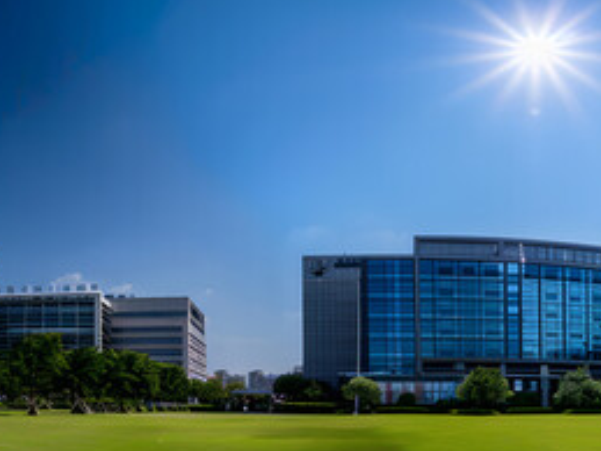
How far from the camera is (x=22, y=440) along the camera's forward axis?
1380 inches

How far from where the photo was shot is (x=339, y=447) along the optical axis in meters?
36.2

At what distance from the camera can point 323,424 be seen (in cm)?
6570

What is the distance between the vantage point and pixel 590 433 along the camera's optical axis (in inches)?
1901

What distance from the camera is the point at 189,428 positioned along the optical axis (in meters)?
49.2

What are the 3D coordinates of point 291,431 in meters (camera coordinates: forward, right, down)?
(50.14, -0.58, 11.92)

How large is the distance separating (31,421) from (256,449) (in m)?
29.8

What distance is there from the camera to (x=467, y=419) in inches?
3133

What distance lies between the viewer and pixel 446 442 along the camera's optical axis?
1558 inches

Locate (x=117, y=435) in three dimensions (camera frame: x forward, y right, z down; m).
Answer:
(39.97, -8.58, 9.78)

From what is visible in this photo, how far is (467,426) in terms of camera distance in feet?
198

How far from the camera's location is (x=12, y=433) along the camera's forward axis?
1589 inches

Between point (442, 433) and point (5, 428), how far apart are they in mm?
23826

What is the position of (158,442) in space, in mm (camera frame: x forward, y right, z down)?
(35235, -5836, 8898)
